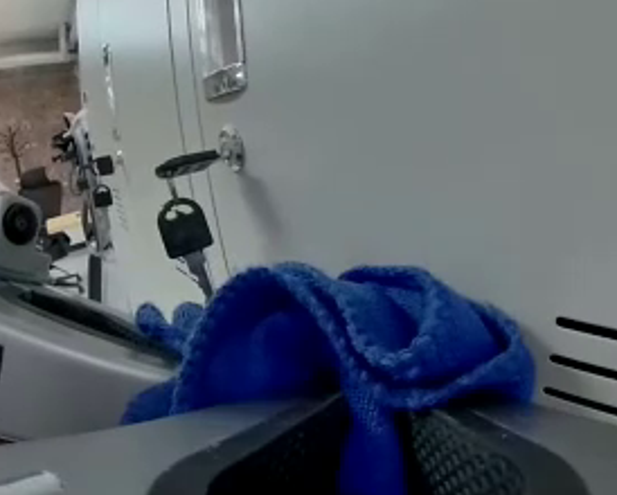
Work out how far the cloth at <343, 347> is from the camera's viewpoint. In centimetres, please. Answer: 9.2 cm
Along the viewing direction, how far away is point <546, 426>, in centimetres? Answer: 6.3 cm
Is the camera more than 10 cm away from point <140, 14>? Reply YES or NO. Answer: YES
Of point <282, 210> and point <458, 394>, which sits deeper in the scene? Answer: point <282, 210>
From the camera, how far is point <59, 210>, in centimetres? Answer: 288.5 cm
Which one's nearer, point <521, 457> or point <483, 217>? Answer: point <521, 457>
